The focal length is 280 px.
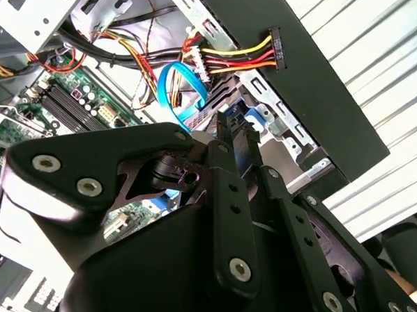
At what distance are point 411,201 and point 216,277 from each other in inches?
19.32

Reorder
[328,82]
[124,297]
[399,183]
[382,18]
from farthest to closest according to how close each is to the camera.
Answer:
[399,183]
[382,18]
[328,82]
[124,297]

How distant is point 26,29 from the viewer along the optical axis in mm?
176

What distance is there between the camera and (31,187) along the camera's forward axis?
0.210 ft

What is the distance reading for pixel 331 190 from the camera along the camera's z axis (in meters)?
0.214

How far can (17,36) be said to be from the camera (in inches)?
7.00

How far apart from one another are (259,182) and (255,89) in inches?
3.38

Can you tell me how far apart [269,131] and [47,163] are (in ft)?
0.554

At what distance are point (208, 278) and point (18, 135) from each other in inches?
15.78

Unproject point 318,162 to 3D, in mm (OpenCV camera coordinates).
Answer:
(84, 5, 210)

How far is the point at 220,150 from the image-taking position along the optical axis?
0.121 m

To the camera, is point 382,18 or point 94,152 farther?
point 382,18

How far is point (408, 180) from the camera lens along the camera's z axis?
0.414 meters

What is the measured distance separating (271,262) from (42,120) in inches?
14.67

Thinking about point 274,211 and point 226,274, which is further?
point 274,211

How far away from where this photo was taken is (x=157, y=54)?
28.2 cm

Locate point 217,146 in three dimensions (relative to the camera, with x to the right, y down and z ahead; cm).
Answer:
(0.4, -0.4, 12.3)

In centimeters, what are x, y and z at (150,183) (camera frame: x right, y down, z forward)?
(-2.2, 1.1, 10.7)

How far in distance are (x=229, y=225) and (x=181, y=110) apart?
280 mm

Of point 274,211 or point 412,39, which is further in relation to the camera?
point 412,39

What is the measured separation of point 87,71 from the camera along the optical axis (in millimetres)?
339

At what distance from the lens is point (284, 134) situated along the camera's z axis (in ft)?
0.710

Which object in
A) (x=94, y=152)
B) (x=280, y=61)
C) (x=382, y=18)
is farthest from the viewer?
(x=382, y=18)
